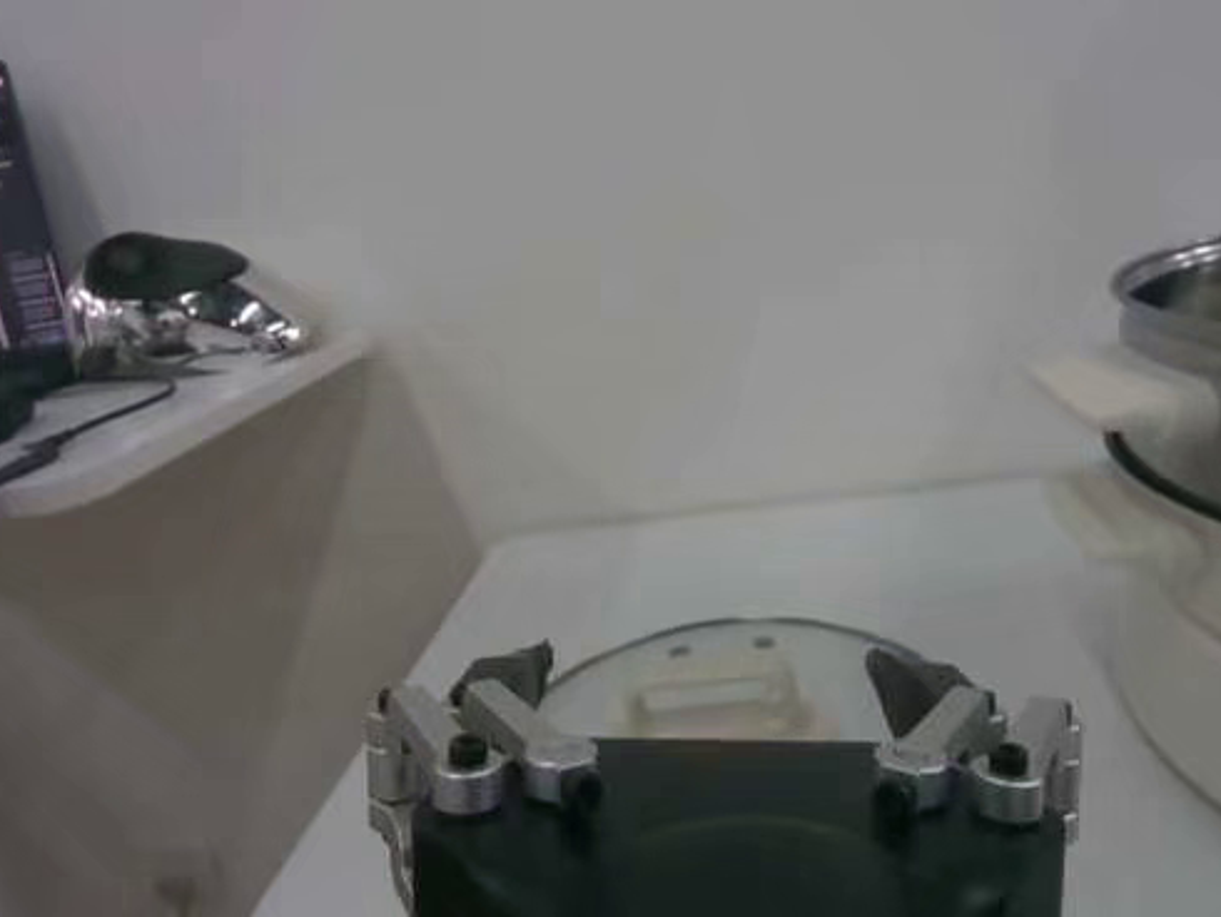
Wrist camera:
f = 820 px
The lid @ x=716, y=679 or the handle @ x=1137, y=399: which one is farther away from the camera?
lid
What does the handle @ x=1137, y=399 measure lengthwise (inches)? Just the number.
3.1
